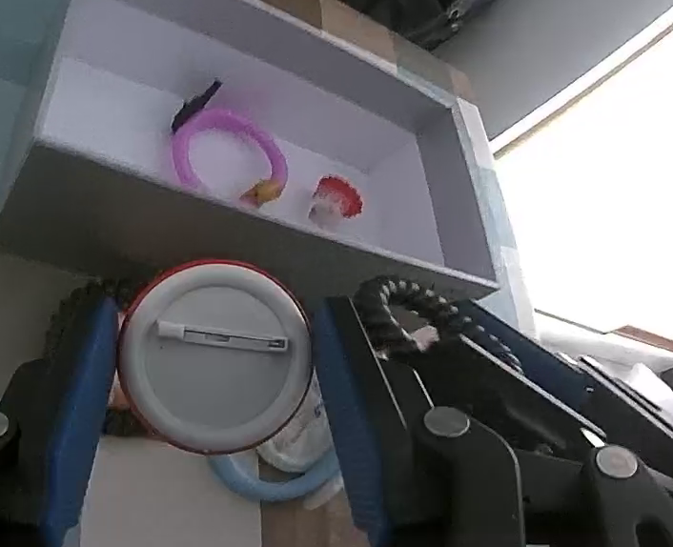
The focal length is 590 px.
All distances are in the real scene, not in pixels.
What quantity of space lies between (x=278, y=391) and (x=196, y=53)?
159 millimetres

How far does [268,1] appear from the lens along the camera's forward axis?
12.84 inches

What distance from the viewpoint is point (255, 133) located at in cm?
25.5

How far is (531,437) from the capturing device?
0.130 meters

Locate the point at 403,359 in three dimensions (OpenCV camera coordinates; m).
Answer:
(0.017, 0.022, 0.147)

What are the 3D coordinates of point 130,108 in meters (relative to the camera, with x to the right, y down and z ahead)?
(-0.083, -0.067, 0.222)

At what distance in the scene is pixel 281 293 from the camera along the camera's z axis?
0.126m

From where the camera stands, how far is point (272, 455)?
20.6 cm

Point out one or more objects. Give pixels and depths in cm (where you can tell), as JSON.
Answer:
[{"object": "round badge", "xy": [214, 383], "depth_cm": 11.8}, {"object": "grey box", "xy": [214, 250]}]

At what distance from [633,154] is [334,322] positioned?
1.993 ft

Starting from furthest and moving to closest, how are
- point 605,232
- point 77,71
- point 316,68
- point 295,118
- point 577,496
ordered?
point 605,232
point 295,118
point 316,68
point 77,71
point 577,496

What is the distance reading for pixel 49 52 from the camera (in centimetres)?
15.2

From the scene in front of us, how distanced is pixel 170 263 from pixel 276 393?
8.0 cm

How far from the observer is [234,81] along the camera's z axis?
0.240 meters

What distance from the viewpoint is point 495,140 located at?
1.837 ft

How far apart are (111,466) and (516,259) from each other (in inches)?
11.67

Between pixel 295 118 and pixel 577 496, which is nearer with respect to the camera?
pixel 577 496
